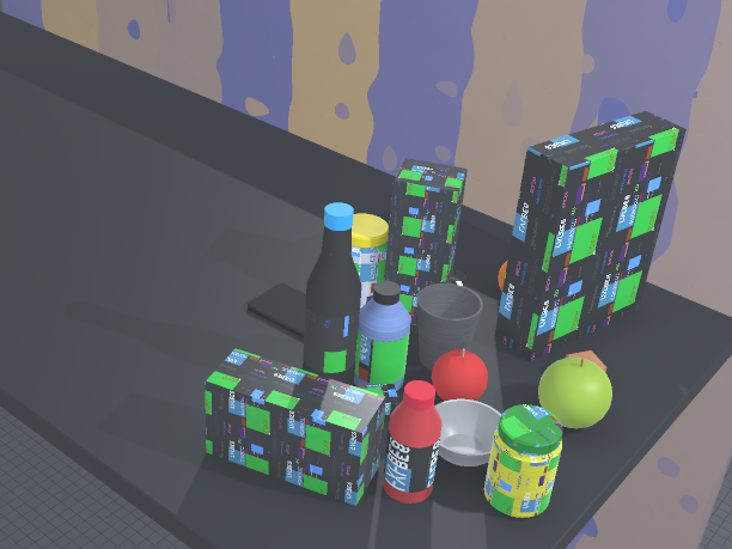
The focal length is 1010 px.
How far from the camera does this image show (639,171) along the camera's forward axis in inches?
46.69

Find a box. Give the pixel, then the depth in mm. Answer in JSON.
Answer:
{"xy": [294, 425], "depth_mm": 987}

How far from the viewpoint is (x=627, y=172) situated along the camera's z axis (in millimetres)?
1171

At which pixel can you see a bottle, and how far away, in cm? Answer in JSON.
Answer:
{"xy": [413, 445], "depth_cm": 97.7}

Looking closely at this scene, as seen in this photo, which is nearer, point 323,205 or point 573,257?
point 573,257

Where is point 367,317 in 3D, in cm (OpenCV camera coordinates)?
(0.2, 4.8, 112.0)

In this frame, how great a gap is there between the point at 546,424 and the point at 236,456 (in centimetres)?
31.8

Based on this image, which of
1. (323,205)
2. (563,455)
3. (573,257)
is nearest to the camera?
(563,455)

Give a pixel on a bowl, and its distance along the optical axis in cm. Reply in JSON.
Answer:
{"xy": [467, 431], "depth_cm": 110.8}

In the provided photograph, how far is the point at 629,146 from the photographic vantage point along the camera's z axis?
115.2 centimetres

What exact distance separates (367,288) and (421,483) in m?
0.330

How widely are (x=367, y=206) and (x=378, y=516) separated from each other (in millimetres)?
637

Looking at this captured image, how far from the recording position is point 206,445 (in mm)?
1052

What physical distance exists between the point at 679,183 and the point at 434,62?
17.50 inches

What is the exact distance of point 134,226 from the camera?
1.437 metres

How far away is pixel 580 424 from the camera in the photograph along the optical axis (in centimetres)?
110.5

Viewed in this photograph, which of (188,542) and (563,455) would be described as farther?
(563,455)

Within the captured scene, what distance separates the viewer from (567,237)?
115.6 cm

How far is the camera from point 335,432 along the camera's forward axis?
0.971 meters

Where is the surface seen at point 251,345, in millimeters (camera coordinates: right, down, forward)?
(-139, 86, 1222)
